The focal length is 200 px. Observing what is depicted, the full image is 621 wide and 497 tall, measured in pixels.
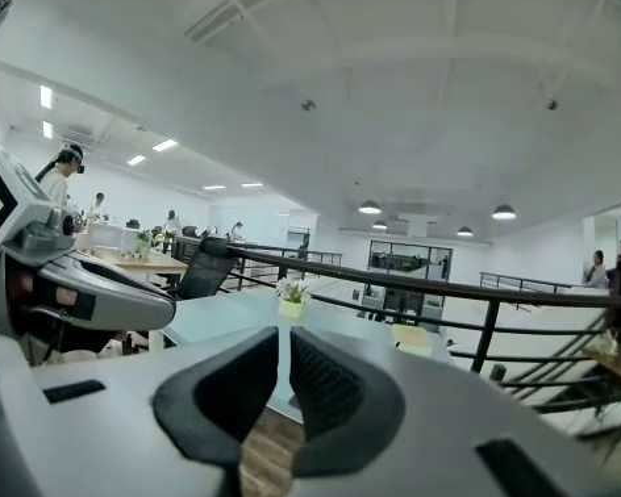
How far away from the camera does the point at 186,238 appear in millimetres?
1902

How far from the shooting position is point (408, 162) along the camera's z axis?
3960 millimetres

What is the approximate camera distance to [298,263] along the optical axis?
4.573 feet

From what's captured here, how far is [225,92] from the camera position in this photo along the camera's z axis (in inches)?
78.19

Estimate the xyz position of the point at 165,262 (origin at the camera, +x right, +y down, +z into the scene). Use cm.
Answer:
(-139.0, 15.8, 161.0)

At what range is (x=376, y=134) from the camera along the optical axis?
3311mm

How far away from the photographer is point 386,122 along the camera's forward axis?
2987 mm

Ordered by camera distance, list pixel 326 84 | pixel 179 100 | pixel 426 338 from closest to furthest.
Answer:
pixel 426 338 < pixel 179 100 < pixel 326 84

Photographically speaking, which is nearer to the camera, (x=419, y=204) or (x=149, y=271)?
(x=149, y=271)

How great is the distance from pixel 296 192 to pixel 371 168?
190.4cm

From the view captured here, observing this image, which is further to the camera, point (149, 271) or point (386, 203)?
point (386, 203)

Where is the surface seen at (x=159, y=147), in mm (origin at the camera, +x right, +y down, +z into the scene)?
(-3270, -2185, 3261)

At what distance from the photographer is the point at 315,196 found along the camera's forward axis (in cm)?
477.0

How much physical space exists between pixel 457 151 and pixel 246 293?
451.6 centimetres

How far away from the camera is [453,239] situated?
573.6 cm

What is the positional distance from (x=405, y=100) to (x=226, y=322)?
3.562 metres

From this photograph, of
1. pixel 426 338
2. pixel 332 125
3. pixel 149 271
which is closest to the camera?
pixel 426 338

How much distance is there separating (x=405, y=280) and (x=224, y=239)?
1.404 meters

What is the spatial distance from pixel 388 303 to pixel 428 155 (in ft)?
17.491

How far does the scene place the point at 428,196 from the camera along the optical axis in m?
5.243

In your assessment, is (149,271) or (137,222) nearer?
(149,271)

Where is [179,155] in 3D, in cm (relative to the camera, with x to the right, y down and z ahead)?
(-328.9, -233.6, 402.7)

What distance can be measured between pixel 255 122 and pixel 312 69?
1144 mm
